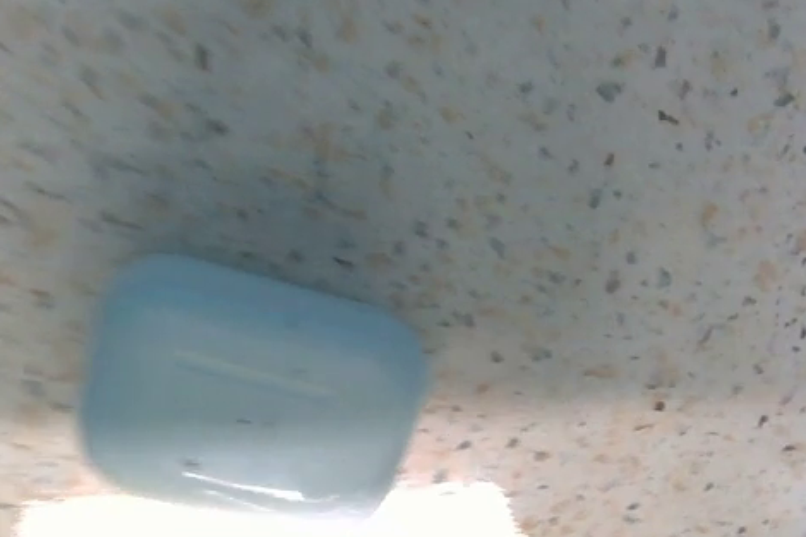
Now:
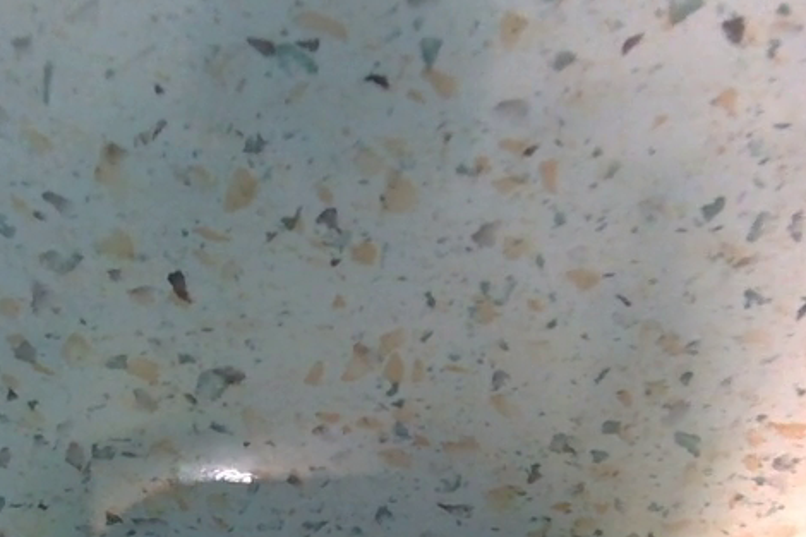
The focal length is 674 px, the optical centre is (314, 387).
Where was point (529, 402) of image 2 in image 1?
[403, 192]
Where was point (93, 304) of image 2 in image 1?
[144, 55]
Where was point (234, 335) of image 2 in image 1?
[228, 99]
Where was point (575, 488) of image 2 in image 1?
[424, 264]
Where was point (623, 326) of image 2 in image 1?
[467, 153]
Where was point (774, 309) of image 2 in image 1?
[556, 163]
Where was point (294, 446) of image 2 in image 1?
[248, 189]
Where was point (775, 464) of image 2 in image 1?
[550, 276]
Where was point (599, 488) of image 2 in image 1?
[439, 268]
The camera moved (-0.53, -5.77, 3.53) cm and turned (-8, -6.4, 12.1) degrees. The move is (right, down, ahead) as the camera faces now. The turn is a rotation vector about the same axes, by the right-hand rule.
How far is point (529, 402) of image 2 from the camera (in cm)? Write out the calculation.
Match in image 1: (403, 192)
Lens distortion: small
Corrected for the turn = (403, 192) rotated by (8, 6.4, -12.1) degrees = (431, 57)
Disparity in y = 57 − 402 = -345 px
Pixels from centre = 57 − 387 = -330 px
Depth = (focal length × move down − pixels from centre × move ahead) ÷ disparity = (674 × (-5.77) − (-330) × 3.53) ÷ (-345) = (-3888.98 − (-1164.9)) ÷ (-345) = -2724.08 ÷ (-345) = 7.9 cm
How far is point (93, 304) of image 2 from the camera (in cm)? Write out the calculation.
Match in image 1: (144, 55)
Lens distortion: small
Corrected for the turn = (144, 55) rotated by (8, 6.4, -12.1) degrees = (133, -20)
Disparity in y = -20 − 304 = -324 px
Pixels from centre = -20 − 387 = -407 px
Depth = (focal length × move down − pixels from centre × move ahead) ÷ disparity = (674 × (-5.77) − (-407) × 3.53) ÷ (-324) = (-3888.98 − (-1436.71)) ÷ (-324) = -2452.27 ÷ (-324) = 7.6 cm
